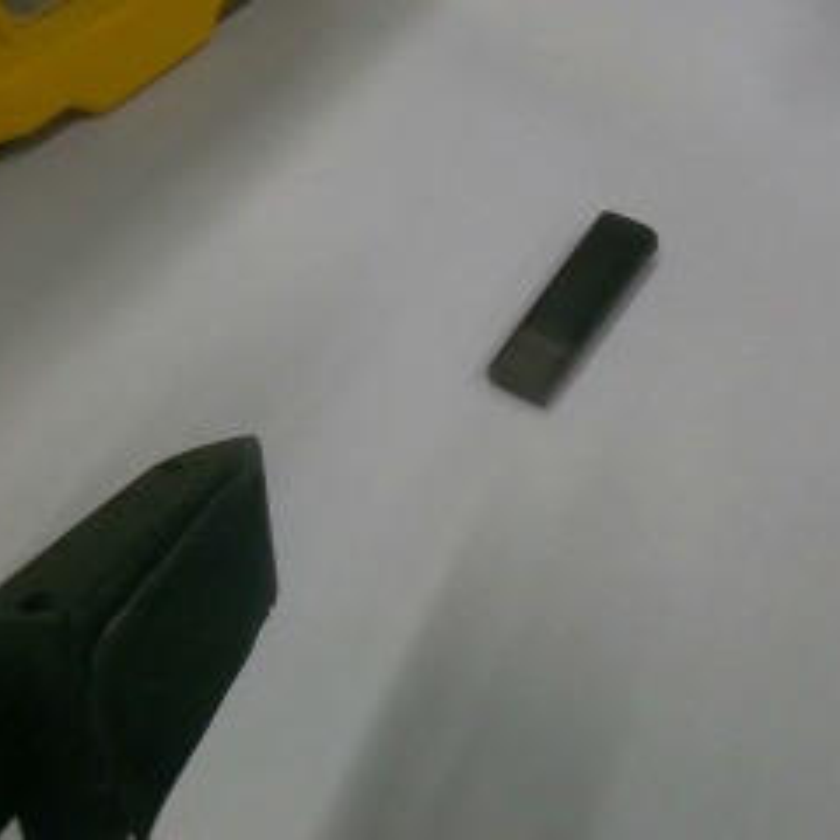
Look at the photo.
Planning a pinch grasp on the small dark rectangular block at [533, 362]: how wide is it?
1.7 cm
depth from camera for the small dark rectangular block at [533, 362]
18.1 cm
